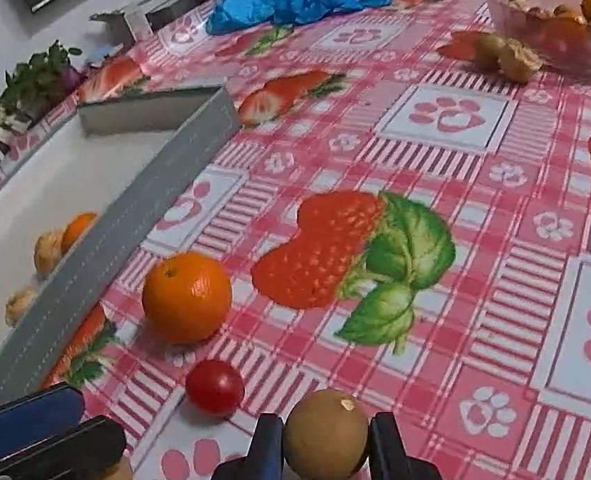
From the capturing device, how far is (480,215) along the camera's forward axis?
0.611ft

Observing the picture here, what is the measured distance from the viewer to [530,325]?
0.143 metres

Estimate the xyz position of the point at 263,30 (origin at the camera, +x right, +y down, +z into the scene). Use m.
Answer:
(-0.041, -0.255, 0.476)

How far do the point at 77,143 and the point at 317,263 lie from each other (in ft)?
1.078

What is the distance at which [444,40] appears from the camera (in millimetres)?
330

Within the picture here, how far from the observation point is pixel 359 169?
9.18 inches

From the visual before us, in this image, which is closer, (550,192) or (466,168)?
(550,192)

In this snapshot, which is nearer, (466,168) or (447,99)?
(466,168)

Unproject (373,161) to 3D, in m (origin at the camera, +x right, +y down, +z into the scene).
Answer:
(0.042, -0.045, 0.236)

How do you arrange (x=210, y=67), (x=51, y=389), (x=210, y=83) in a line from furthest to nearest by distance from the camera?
(x=210, y=67), (x=210, y=83), (x=51, y=389)

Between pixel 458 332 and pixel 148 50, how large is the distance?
0.479 m

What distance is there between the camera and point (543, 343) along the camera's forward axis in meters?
0.136

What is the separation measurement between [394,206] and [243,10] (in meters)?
0.429

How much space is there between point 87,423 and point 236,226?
133 millimetres

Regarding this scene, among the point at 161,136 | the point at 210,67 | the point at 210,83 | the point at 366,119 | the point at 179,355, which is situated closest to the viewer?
the point at 179,355

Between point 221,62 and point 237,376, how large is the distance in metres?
0.374

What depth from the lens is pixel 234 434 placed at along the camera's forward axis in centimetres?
14.9

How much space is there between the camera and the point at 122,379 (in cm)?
18.3

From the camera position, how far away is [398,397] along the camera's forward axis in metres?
0.140

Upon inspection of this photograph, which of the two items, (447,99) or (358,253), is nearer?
(358,253)

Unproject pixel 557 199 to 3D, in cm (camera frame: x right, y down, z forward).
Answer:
(12.5, -2.5, 18.1)

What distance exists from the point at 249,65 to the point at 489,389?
36.5cm

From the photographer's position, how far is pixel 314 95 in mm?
311
